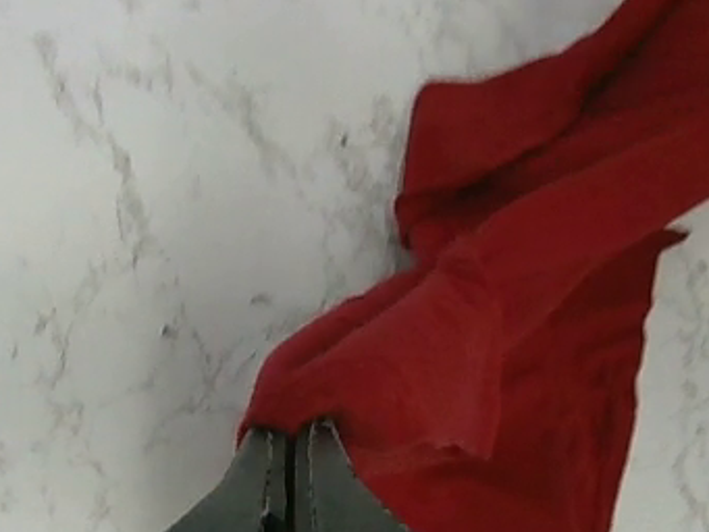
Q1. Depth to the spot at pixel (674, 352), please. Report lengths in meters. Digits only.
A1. 0.605

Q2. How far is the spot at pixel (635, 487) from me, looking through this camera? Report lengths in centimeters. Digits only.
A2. 54.6

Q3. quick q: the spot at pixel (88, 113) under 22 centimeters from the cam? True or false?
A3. false

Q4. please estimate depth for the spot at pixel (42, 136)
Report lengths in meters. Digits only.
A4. 0.501

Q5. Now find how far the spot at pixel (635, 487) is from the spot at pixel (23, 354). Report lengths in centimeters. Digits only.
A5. 39.9

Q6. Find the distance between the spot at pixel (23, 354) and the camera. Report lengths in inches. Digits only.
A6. 17.4

